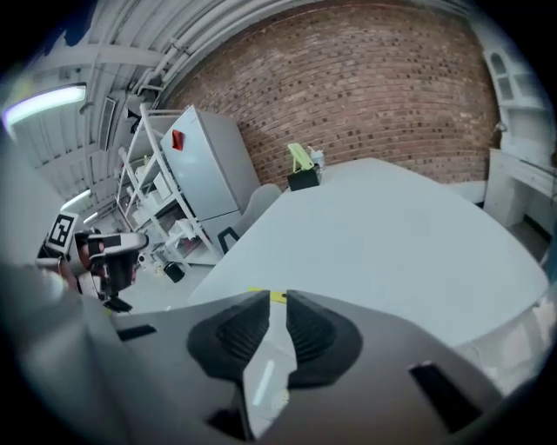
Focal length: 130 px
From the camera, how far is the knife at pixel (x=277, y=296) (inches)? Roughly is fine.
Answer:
7 inches.
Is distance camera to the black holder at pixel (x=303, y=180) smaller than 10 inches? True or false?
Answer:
False.
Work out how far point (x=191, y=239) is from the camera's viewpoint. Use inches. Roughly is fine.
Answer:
45 inches.
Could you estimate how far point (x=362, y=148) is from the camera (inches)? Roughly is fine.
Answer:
39 inches.
